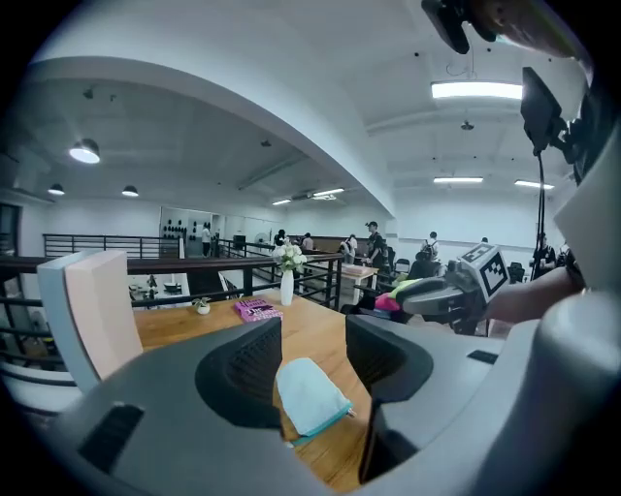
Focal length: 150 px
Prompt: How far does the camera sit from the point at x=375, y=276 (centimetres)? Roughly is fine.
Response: 233 centimetres

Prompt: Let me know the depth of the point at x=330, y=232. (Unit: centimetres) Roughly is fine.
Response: 559 centimetres

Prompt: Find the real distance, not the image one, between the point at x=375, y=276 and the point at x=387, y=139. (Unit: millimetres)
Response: 2781 millimetres

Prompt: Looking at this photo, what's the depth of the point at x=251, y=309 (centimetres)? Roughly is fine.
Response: 64 centimetres

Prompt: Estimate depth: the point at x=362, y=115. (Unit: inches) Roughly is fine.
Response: 80 inches

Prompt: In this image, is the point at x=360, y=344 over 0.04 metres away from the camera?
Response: Yes

